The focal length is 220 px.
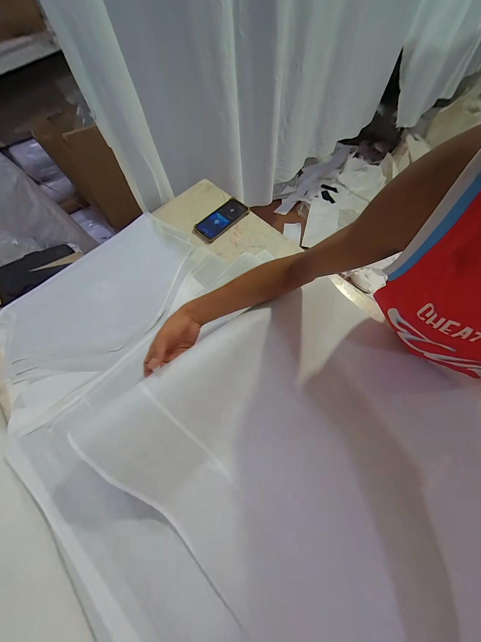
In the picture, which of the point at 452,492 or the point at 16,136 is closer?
the point at 452,492

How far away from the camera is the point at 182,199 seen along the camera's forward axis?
72.6 centimetres

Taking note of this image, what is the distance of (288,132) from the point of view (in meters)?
1.051

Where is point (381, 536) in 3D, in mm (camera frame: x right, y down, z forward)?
(244, 372, 386)

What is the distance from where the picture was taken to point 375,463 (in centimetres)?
43.2

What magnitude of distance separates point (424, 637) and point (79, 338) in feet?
2.682

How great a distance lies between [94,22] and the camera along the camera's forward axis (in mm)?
405

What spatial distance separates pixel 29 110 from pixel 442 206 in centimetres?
194.6

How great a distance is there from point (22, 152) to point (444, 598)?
248.9 cm

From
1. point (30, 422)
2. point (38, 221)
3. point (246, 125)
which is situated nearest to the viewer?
point (30, 422)

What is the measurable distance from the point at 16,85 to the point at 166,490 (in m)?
1.844

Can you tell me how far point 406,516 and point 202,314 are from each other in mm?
512

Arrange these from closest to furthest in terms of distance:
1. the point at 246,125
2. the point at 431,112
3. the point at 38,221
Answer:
the point at 246,125, the point at 38,221, the point at 431,112

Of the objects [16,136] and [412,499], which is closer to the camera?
[412,499]

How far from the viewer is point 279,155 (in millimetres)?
1117

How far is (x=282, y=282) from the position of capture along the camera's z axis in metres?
0.413

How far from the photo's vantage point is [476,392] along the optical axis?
1.451ft

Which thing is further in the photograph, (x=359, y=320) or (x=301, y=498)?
(x=359, y=320)

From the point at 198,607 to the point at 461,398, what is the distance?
59.0 centimetres

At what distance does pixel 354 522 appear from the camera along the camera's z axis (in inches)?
15.63

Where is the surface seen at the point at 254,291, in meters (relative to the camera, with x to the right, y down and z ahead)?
(0.027, -0.056, 0.429)

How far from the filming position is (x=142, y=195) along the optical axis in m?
0.684

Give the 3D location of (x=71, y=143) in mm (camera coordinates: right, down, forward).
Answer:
(-766, -807, 1015)
